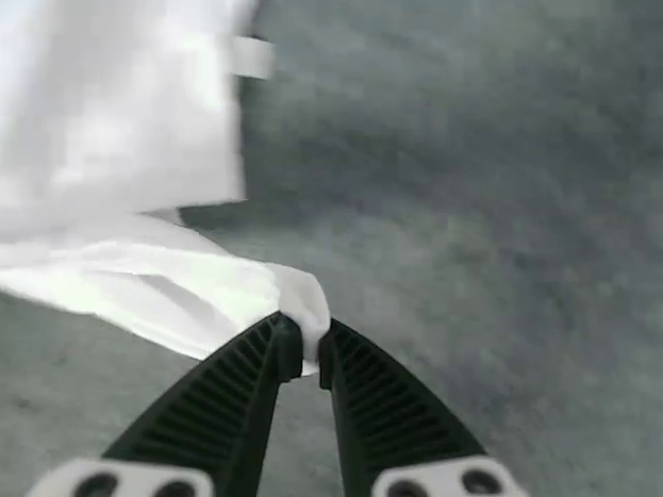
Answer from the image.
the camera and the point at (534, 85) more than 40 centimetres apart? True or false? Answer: False
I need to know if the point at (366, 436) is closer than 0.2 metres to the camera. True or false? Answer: True
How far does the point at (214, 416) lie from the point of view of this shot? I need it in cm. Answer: 9.1 centimetres
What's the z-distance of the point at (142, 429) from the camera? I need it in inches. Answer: 3.4 inches
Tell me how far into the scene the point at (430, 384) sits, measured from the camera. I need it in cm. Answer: 23.2 centimetres
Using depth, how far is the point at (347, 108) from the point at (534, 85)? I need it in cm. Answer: 7.5 centimetres
